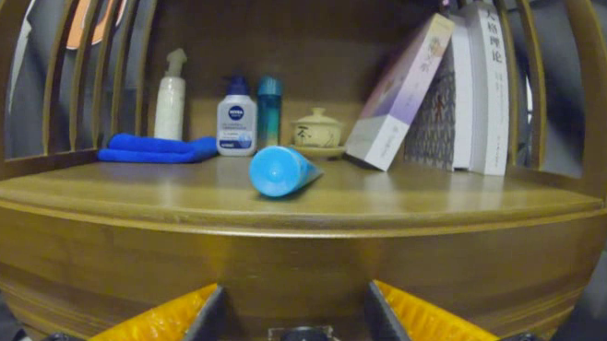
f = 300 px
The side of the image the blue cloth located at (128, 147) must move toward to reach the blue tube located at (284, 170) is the right.
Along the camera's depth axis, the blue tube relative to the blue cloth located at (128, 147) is closer.
